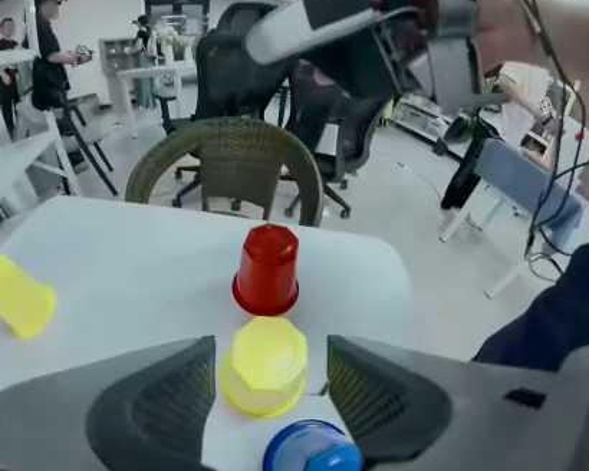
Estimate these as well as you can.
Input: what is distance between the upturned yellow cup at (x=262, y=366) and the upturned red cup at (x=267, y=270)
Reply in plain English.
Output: I'd say 3.0in.
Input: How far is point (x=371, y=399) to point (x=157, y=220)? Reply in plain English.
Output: Somewhere around 12.5in.
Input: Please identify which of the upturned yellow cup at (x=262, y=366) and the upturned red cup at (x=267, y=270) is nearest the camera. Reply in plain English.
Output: The upturned yellow cup is closest.
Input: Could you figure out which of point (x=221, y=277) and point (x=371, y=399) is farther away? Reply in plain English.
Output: My answer is point (x=221, y=277).
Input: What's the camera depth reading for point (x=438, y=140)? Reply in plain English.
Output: Roughly 127.8in.
